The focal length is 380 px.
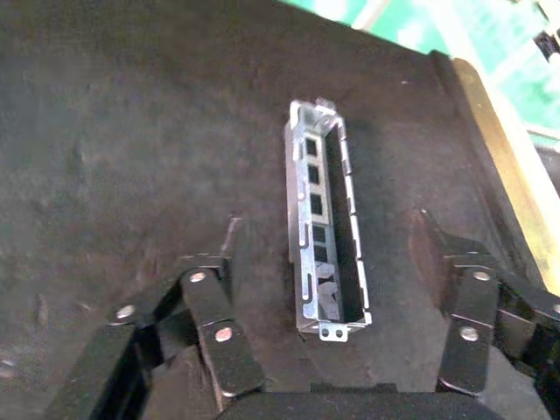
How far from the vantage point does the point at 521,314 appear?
10.0cm

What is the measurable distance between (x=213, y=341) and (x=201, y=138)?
0.408 ft

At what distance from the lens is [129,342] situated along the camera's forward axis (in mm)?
93

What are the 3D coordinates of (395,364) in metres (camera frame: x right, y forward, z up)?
(0.062, 0.200, -0.083)

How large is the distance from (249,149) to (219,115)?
2.3cm

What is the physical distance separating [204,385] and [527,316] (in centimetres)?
12.2

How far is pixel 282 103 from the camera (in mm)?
225

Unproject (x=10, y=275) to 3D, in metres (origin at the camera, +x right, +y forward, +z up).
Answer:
(-0.095, 0.142, -0.023)

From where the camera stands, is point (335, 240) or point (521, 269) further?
point (521, 269)

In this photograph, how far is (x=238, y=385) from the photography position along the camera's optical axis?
78mm

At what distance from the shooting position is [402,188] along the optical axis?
0.810ft

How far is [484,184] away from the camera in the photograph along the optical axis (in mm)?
290

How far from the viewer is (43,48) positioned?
0.566 ft

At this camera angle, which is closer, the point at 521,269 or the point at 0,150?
the point at 0,150

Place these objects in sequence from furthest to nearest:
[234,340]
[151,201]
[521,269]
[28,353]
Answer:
1. [521,269]
2. [151,201]
3. [28,353]
4. [234,340]

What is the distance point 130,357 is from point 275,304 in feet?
0.313

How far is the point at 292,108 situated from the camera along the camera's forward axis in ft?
0.674
